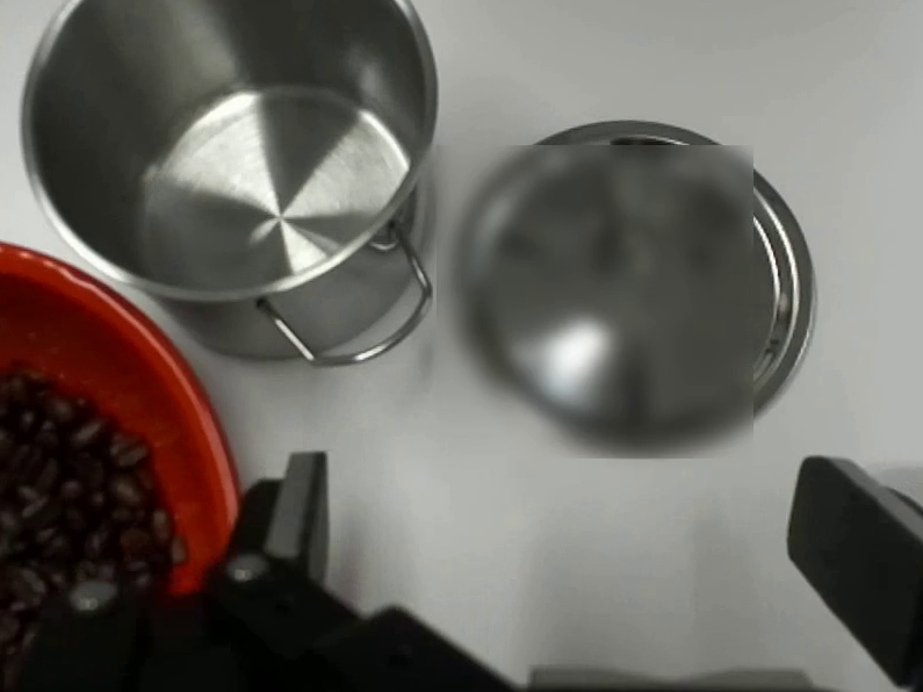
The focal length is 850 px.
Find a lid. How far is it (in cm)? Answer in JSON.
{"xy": [641, 305], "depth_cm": 24.3}
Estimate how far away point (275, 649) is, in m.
0.101
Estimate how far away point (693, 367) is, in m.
0.237
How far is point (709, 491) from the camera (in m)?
0.232
